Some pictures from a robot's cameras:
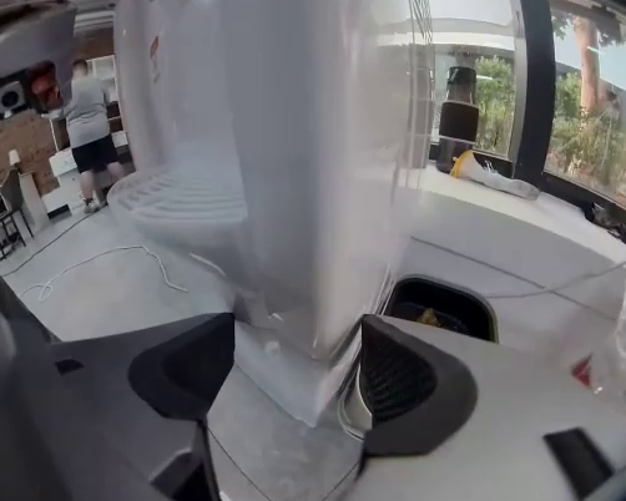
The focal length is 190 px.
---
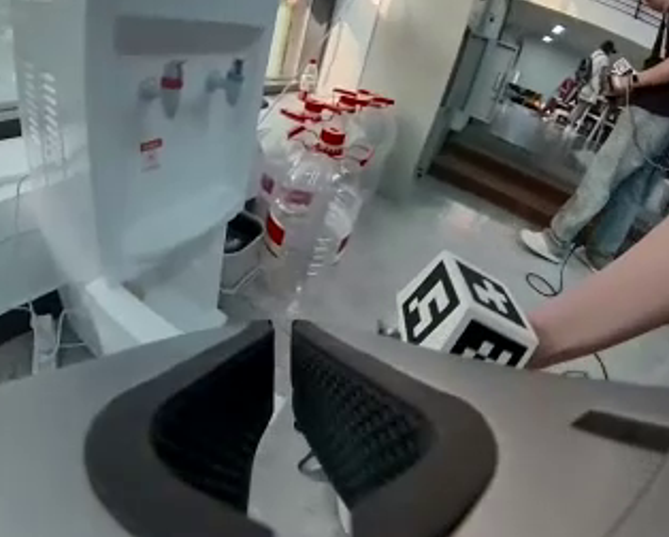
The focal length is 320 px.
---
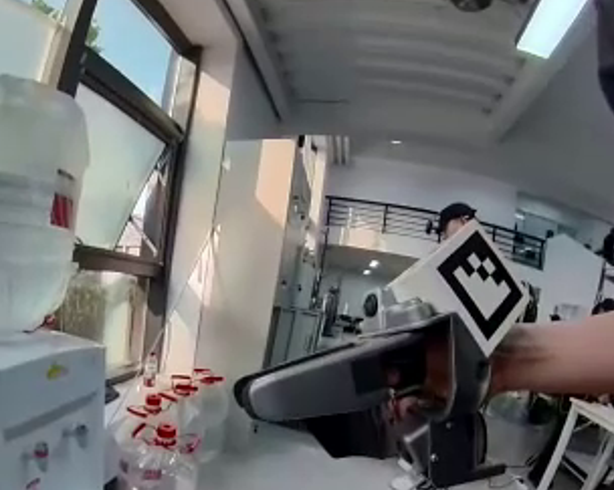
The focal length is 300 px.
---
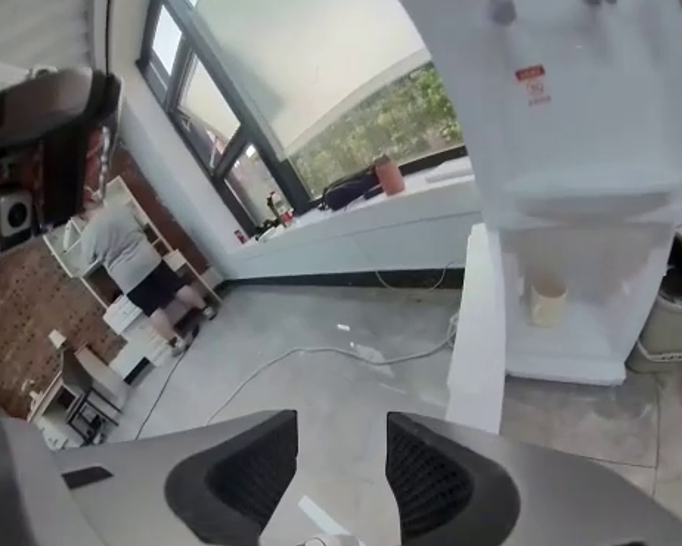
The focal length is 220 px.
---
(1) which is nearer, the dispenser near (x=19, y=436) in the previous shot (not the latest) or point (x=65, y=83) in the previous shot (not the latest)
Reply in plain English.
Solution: It looks like the dispenser near (x=19, y=436) in the previous shot (not the latest) is nearer.
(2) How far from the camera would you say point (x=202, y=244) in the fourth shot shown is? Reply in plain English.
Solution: Depth: 229.9 centimetres.
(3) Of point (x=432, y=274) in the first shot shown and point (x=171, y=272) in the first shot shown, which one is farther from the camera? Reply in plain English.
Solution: Probably point (x=171, y=272) in the first shot shown.
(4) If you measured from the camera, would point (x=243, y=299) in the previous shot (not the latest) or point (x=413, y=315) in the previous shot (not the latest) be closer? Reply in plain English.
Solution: Point (x=413, y=315) in the previous shot (not the latest) is in front.
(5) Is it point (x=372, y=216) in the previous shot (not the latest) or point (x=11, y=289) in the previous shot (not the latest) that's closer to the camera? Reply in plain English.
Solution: Point (x=11, y=289) in the previous shot (not the latest) is nearer the lens.
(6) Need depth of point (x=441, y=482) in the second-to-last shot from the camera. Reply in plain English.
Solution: Looks like 16.9 centimetres.
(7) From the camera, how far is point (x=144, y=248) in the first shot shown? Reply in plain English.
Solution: Roughly 73.8 centimetres.
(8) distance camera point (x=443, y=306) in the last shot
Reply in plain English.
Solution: 70.3 centimetres from the camera.
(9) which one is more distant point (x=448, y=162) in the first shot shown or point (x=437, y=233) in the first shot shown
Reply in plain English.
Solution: That would be point (x=448, y=162) in the first shot shown.
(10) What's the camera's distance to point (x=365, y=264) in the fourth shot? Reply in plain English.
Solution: Around 93.0 centimetres.
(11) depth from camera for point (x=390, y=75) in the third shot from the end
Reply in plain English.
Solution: Maybe 136.8 centimetres.
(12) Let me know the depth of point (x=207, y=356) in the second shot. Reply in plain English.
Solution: It's about 8.8 centimetres away.
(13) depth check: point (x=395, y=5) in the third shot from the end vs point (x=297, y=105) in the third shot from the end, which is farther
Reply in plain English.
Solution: That would be point (x=395, y=5) in the third shot from the end.
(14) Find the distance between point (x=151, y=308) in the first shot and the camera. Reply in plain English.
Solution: Looks like 48.9 centimetres.
